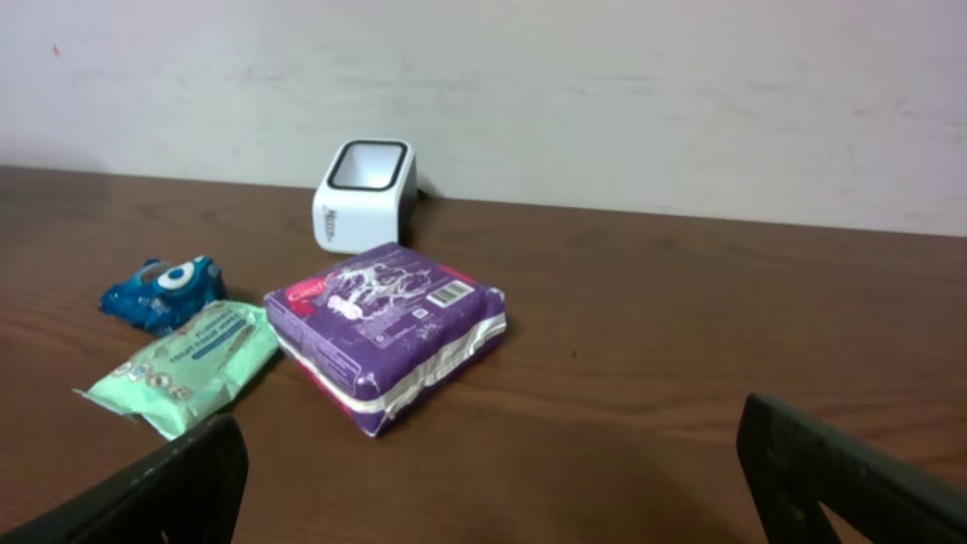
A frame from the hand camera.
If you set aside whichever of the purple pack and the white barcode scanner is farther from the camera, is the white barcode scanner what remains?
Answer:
No
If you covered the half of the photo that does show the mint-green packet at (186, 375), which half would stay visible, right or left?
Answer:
Right
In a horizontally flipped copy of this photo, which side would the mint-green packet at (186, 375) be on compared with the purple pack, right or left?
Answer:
Right
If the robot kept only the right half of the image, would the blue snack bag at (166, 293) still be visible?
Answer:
No
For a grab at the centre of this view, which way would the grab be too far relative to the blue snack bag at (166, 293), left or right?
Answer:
Right
